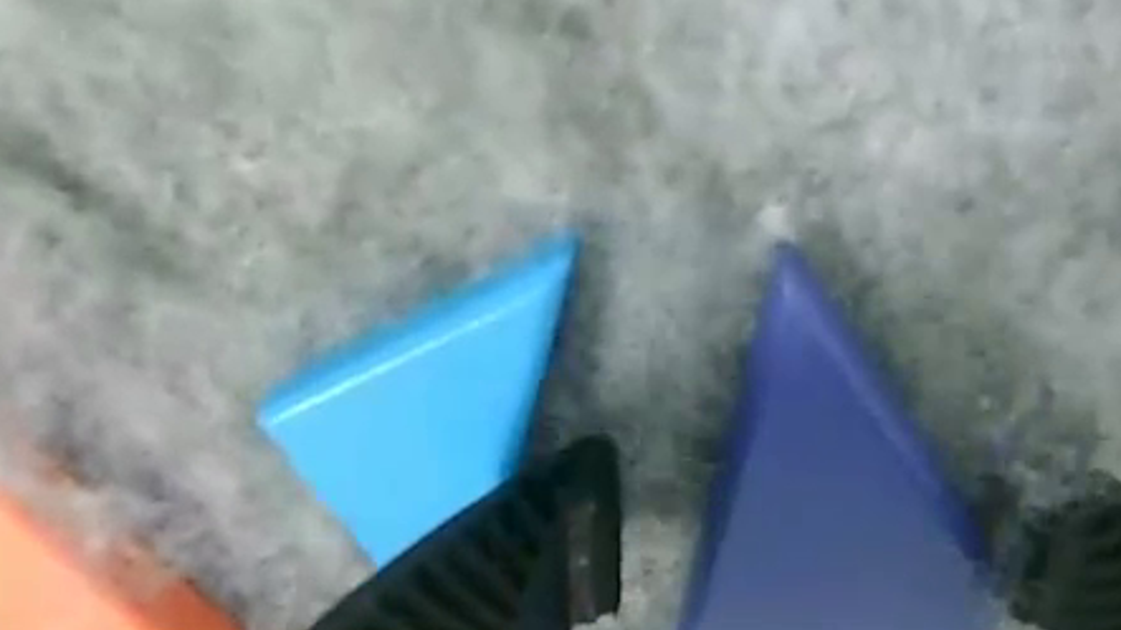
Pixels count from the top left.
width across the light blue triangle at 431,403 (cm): 2
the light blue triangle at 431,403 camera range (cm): 10
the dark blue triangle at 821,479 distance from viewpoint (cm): 11
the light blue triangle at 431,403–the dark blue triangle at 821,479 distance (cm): 4
